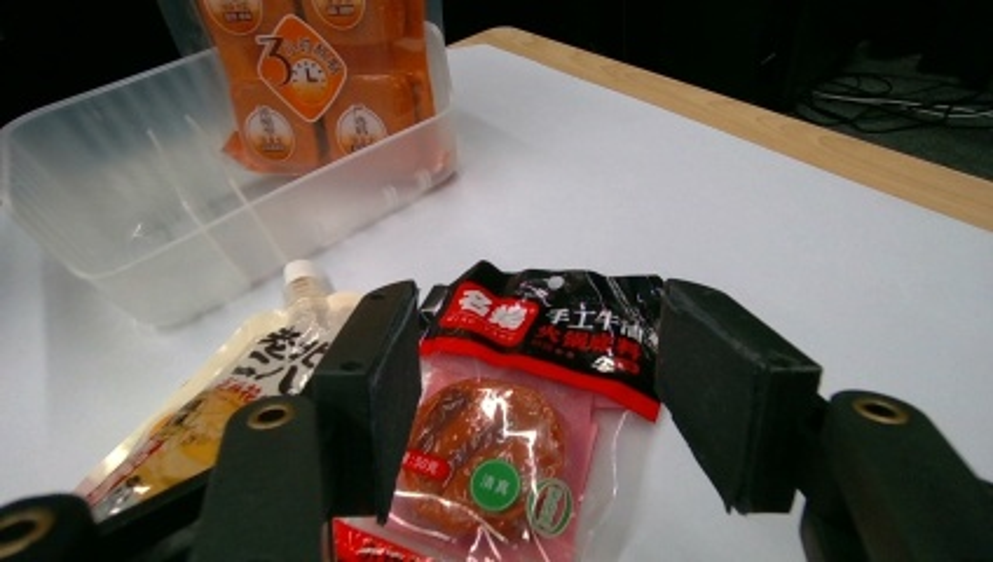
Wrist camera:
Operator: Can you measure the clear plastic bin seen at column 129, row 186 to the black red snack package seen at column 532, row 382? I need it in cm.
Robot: approximately 31.8 centimeters
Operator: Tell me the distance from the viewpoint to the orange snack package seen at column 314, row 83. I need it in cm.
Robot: approximately 31.2 centimeters
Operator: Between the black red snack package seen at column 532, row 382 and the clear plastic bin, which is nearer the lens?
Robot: the black red snack package
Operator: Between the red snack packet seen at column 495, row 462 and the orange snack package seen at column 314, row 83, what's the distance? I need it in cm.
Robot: approximately 25.6 centimeters
